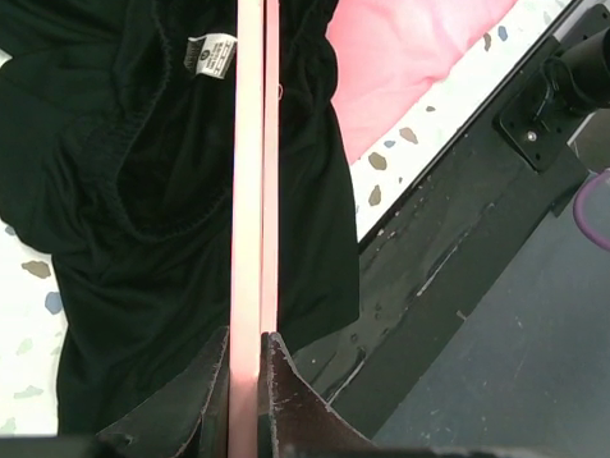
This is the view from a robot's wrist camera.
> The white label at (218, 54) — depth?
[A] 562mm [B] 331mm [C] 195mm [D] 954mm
[B] 331mm
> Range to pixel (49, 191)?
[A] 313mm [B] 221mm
[A] 313mm
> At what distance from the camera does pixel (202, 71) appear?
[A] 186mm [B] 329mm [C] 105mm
[B] 329mm
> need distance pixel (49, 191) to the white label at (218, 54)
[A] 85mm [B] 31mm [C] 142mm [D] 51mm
[C] 142mm
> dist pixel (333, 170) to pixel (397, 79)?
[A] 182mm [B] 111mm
[B] 111mm
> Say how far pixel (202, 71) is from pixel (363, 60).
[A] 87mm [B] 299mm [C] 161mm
[C] 161mm
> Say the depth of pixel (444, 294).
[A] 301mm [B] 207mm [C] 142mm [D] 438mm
[D] 438mm
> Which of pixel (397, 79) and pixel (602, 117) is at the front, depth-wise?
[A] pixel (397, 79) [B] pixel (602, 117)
[A] pixel (397, 79)
